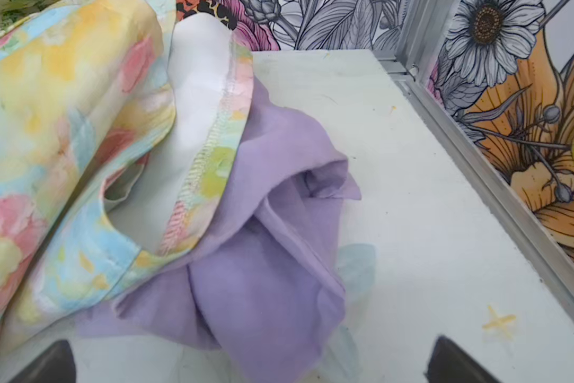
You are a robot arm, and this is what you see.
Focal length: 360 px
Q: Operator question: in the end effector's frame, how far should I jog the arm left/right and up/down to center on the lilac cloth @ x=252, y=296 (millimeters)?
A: 2 mm to the right, 36 mm down
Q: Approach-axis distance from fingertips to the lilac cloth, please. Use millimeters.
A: 53 mm
